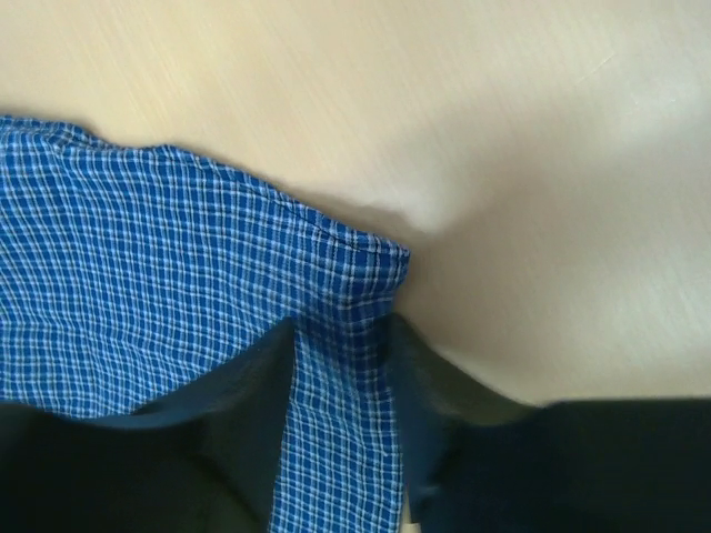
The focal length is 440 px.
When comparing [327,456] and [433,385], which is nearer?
[433,385]

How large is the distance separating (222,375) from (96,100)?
0.493ft

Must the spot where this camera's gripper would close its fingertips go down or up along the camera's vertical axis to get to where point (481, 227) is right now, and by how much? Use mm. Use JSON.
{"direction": "up", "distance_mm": 33}

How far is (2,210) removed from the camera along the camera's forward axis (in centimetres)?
18.7

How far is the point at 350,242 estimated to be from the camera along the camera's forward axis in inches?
5.62

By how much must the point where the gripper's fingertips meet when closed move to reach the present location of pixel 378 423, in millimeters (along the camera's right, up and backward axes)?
(13, -36, -8)

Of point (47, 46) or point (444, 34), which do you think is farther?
point (47, 46)

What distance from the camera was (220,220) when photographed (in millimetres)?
161

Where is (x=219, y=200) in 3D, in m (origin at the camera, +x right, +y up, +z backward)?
(-0.050, 0.025, -0.160)

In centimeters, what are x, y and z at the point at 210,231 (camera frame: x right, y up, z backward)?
(-5.5, 1.4, -16.4)

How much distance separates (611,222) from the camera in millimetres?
125

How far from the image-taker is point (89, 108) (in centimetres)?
18.2

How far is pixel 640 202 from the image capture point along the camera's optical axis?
12.1 cm

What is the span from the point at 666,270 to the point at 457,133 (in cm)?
7.2

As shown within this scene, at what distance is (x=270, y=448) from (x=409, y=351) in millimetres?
41

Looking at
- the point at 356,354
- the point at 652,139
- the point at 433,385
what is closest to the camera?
the point at 433,385

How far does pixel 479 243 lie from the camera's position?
13.8 cm

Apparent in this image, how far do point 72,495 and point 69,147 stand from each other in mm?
175

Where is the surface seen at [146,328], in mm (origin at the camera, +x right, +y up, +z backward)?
(-89, -25, -184)

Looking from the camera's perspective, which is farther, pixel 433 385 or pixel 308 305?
pixel 308 305

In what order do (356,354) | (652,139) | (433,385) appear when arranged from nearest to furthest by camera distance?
(433,385)
(652,139)
(356,354)

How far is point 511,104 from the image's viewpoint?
127 mm

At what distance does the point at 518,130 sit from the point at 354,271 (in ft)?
0.213

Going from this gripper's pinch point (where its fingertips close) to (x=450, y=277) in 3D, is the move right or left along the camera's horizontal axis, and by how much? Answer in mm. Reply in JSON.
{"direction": "right", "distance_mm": 35}

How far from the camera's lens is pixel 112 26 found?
170 mm

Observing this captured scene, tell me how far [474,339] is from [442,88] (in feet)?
0.262

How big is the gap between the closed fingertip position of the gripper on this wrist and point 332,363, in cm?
1.6
